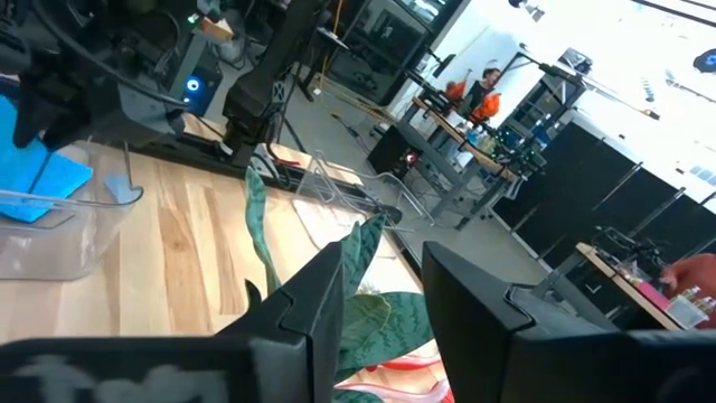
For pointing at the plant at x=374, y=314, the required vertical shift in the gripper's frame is down.
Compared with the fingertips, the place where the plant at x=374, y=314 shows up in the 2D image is lower.
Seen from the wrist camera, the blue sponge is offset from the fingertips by 31.4 cm to the left.
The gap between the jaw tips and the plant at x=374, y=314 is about 9.8 cm.
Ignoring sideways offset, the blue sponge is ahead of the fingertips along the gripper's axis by 26.3 cm.
